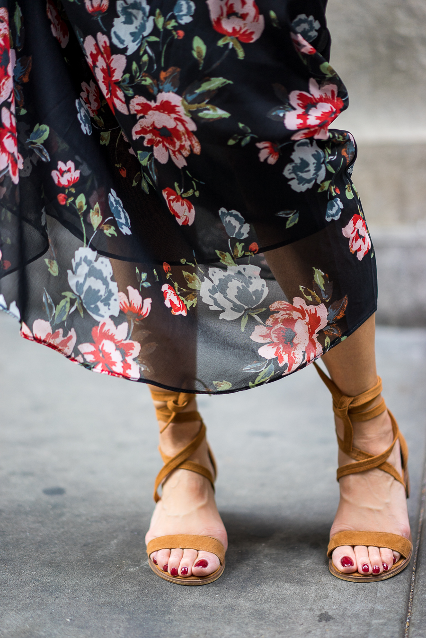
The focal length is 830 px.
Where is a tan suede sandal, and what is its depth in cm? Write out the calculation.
Location: (363, 465)
Opposite edges: (359, 394), (377, 580)
Size in pixels = sqrt((377 - 359)**2 + (580 - 394)**2) = 187 px
Real size ~ 21.0 cm
Distance from the camera = focal length * real size / size in pixels = 830 * 21.0 / 187 = 93.2 cm
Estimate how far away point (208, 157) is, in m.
0.816
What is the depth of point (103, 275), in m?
0.880
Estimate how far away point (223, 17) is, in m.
0.784
